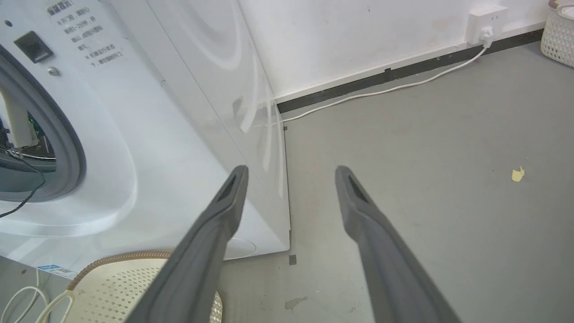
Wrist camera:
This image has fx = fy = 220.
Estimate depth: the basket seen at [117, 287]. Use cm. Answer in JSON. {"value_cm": 47.5}
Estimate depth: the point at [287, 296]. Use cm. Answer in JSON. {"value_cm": 43.6}
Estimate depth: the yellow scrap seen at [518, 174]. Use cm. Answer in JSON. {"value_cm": 44.6}
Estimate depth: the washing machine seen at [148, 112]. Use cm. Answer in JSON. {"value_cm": 20.5}
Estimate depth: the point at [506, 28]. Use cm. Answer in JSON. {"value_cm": 65.8}
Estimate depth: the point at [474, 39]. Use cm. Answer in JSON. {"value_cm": 66.7}
